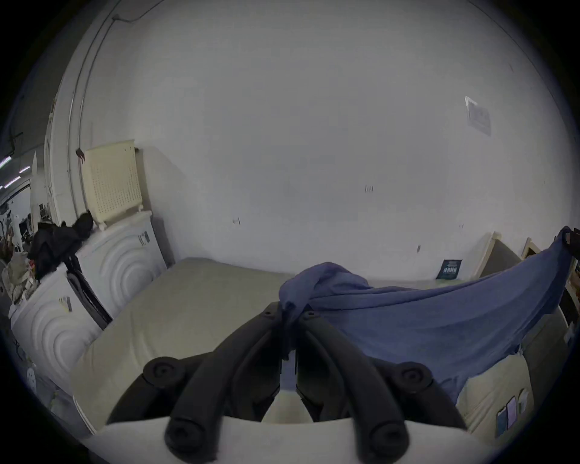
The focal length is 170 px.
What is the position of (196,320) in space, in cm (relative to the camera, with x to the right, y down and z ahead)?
(-37.4, 35.1, 56.3)

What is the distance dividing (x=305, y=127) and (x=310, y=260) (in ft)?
2.052

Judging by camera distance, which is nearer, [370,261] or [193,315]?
[193,315]

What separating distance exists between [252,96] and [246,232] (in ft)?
2.206

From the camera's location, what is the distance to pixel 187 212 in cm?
91.3

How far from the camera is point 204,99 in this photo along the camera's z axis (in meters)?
0.622

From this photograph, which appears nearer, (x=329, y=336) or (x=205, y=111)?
(x=329, y=336)

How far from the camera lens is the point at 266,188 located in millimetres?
761

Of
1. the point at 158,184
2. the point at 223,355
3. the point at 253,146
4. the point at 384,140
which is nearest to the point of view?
the point at 223,355

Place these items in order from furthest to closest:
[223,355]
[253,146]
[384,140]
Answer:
[253,146], [384,140], [223,355]

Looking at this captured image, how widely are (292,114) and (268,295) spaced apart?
2.595 feet

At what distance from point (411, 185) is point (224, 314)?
964 mm

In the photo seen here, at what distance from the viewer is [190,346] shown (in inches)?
17.79

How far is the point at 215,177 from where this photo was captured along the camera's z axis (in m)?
0.788

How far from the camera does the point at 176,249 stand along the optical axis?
107.0cm

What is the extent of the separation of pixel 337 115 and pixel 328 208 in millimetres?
406

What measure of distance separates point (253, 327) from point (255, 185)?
0.751 meters

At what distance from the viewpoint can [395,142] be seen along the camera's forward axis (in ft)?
1.840

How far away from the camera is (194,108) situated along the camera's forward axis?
0.648 meters

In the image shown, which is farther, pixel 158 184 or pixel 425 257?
pixel 158 184

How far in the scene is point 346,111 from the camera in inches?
21.93

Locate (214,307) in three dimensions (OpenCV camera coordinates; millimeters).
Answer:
(-320, 316, 640)

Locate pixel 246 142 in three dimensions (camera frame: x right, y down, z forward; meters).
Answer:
(-0.198, -0.408, 0.691)
